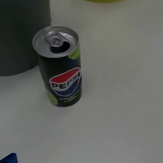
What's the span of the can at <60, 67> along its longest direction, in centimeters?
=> 11.0 cm
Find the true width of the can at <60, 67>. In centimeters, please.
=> 5.1 cm
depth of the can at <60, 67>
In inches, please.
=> 8.6 in
